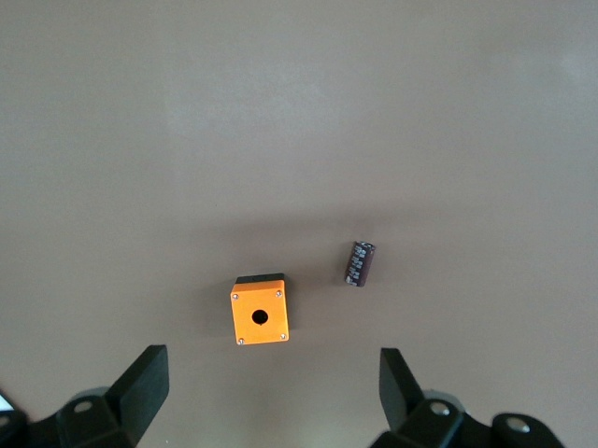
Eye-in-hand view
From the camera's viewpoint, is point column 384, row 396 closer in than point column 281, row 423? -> yes
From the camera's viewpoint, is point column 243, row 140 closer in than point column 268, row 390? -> yes
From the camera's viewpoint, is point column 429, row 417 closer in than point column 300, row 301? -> yes
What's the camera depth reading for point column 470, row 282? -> 0.556 metres
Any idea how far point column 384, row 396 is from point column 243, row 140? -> 0.420 metres
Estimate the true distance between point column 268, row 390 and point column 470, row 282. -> 0.362 metres
